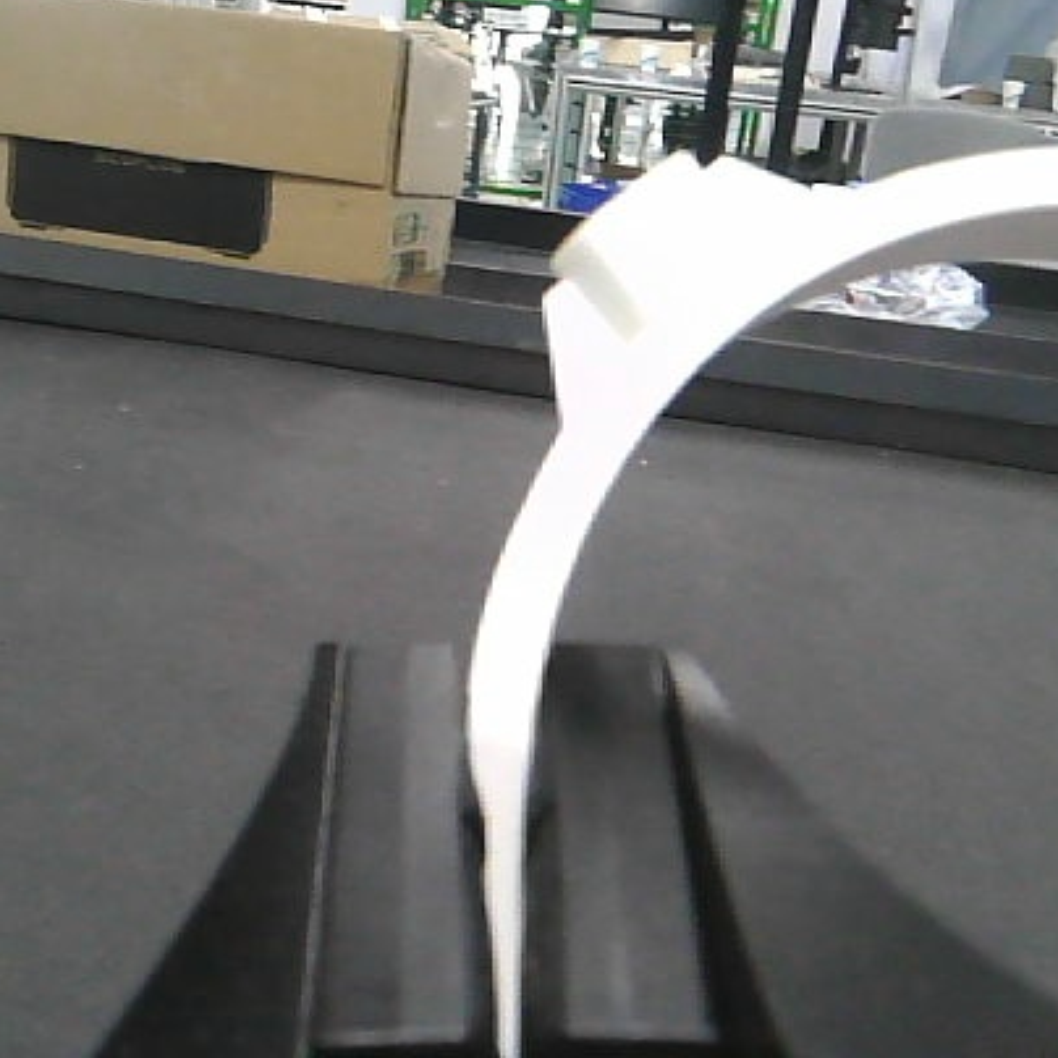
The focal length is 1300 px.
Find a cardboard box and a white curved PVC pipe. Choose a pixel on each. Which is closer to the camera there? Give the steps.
Cardboard box: pixel (200, 134), depth: about 113.4 cm
White curved PVC pipe: pixel (705, 247), depth: about 11.9 cm
Compare the depths: 11.9 < 113.4
Closer to the camera: white curved PVC pipe
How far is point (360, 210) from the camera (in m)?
1.128
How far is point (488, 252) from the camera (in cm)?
191.6
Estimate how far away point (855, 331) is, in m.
1.290
